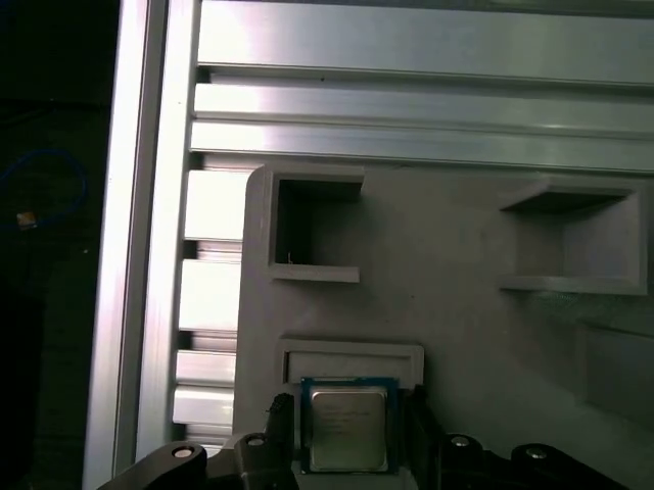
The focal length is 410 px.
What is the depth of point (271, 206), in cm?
13.6
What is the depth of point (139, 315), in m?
0.184
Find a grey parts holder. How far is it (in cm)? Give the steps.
Location: (579, 227)
Opposite edges: (515, 233), (646, 237)
Size in pixels = sqrt((646 - 515)**2 + (237 - 233)**2) = 131 px
Actual size ~ 4.7 cm
Depth = focal length * actual size / size in pixels = 410 * 4.7 / 131 = 14.7 cm
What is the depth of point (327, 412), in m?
0.154
